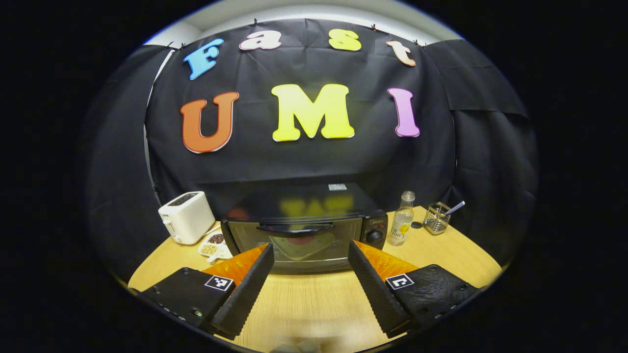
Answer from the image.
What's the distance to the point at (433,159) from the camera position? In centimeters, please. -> It's roughly 65.4 centimeters from the lens.
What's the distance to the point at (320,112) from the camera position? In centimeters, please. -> It's roughly 57.7 centimeters from the lens.
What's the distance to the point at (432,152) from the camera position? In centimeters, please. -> It's roughly 64.6 centimeters from the lens.
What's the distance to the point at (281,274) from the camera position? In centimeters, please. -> It's roughly 31.3 centimeters from the lens.
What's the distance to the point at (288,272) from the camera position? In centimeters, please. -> It's roughly 31.1 centimeters from the lens.
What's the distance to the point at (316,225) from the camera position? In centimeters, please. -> It's roughly 25.1 centimeters from the lens.
